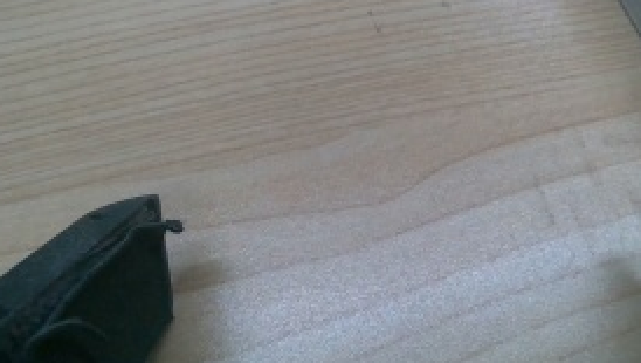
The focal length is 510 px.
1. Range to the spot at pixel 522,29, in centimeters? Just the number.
12.3
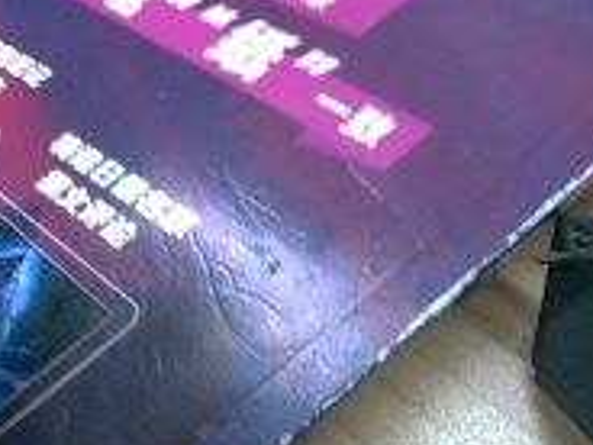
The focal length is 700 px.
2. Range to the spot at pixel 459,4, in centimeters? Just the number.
11.9
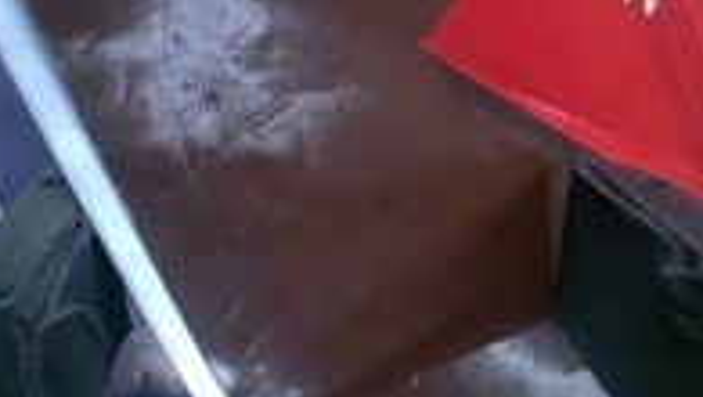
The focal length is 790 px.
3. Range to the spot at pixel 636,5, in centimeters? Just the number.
11.3
